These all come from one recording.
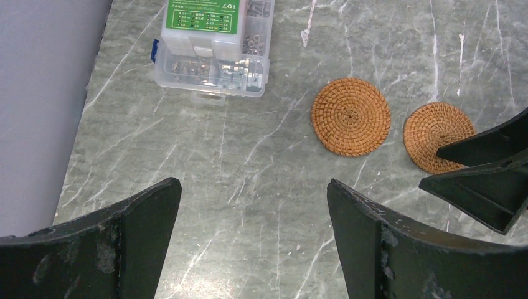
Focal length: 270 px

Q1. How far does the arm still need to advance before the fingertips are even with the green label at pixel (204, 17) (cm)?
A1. 20.8 centimetres along the approach axis.

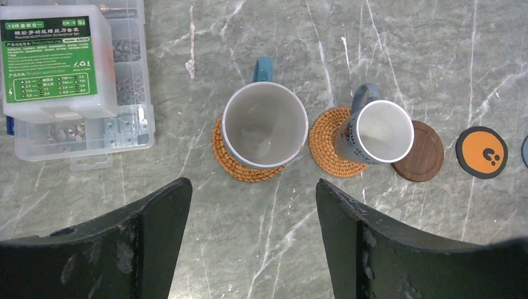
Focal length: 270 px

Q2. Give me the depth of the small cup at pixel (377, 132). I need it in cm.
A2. It's about 33.5 centimetres away.

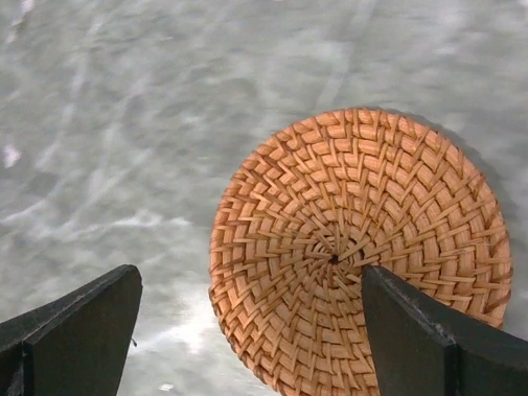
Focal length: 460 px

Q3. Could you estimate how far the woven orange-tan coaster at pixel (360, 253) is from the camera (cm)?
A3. Roughly 15.6 centimetres.

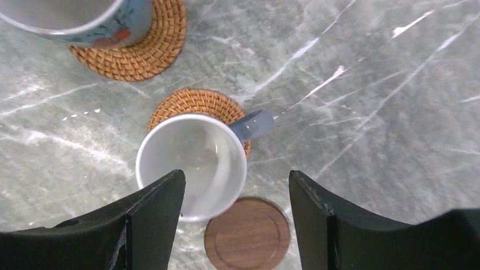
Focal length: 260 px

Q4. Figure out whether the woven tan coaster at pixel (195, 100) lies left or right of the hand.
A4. Confirmed: left.

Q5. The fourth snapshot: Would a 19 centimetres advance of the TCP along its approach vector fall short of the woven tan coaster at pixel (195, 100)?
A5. No

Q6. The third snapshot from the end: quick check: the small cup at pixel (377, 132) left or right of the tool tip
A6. The answer is right.

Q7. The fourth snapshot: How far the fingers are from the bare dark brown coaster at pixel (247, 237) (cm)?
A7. 14.7 centimetres.

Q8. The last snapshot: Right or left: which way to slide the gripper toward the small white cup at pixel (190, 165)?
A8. Left, that's it.

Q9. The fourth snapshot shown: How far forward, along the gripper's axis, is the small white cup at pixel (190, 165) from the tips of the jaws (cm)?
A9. 6.7 centimetres ahead.

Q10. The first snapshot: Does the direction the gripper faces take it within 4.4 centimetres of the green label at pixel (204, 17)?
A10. No

